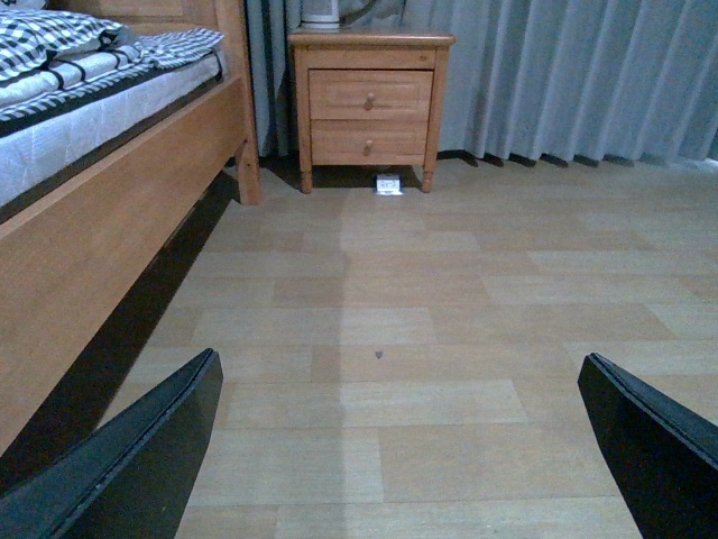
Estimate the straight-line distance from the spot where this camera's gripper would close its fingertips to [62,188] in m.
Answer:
0.548

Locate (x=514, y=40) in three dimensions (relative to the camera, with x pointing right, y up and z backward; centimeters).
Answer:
(56.3, 84.8, -160.5)

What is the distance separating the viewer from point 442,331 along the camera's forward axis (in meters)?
0.911

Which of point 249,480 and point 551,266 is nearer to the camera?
point 249,480

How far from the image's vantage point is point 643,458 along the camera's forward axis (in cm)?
8.1

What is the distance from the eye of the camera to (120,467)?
0.065 meters

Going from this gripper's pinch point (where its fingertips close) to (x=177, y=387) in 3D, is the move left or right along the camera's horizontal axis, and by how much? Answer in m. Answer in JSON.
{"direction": "left", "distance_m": 0.043}

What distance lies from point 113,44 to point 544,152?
5.208ft

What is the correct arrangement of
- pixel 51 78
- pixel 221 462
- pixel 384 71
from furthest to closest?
pixel 384 71, pixel 221 462, pixel 51 78

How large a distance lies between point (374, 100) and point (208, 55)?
487 millimetres

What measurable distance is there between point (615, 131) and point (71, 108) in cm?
188.7

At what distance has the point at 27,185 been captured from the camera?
0.458 m

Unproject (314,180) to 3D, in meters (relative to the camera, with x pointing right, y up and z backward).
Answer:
(-0.163, 0.355, -1.662)

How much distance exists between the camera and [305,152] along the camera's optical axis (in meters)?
1.431

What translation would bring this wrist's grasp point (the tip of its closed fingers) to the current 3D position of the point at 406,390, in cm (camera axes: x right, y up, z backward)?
(7.4, -17.6, -67.3)

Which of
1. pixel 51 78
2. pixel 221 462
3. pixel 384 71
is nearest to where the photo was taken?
pixel 51 78

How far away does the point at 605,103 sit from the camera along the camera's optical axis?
5.563ft

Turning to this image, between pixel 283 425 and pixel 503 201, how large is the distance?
109.5cm

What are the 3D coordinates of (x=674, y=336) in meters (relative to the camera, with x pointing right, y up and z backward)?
(0.645, -0.123, -0.905)

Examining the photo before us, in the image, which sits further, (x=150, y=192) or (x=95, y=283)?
(x=150, y=192)

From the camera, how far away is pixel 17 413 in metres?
0.425

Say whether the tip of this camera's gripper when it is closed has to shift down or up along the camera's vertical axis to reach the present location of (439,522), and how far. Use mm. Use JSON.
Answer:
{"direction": "down", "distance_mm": 298}

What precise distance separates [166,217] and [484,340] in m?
0.657

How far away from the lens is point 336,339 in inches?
35.11

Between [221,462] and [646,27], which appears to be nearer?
[221,462]

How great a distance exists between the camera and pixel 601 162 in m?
1.867

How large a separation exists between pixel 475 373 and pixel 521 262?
44.9 centimetres
